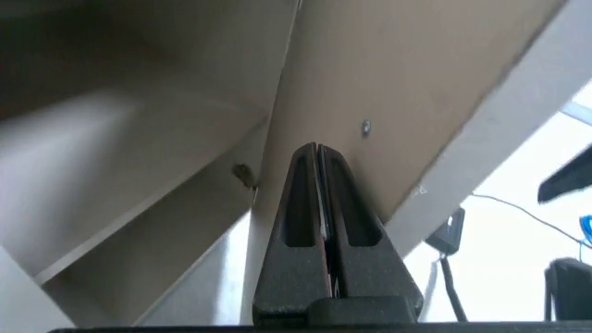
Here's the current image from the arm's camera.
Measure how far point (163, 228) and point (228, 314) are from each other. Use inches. 9.9
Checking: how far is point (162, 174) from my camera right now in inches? 15.7
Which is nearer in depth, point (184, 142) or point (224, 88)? point (184, 142)
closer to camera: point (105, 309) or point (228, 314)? point (105, 309)
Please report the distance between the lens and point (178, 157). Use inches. 16.9
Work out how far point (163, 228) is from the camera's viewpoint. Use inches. 25.7
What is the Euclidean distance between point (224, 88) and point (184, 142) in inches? 6.5
